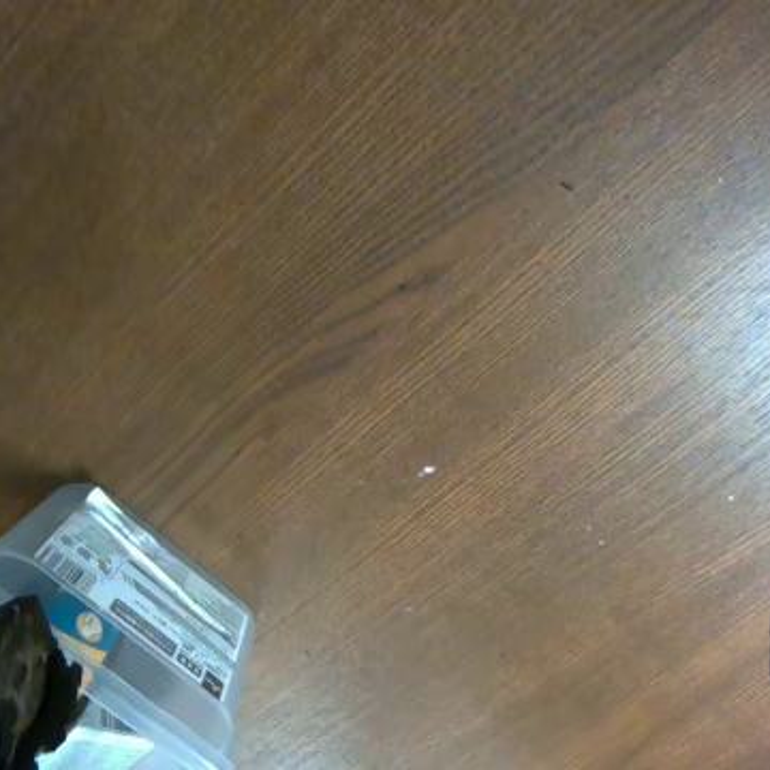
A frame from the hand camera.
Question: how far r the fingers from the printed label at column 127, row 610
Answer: Something like 0.203 m.

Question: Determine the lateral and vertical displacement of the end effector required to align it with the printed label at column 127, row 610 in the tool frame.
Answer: Move 0.100 m to the left and 0.118 m down.

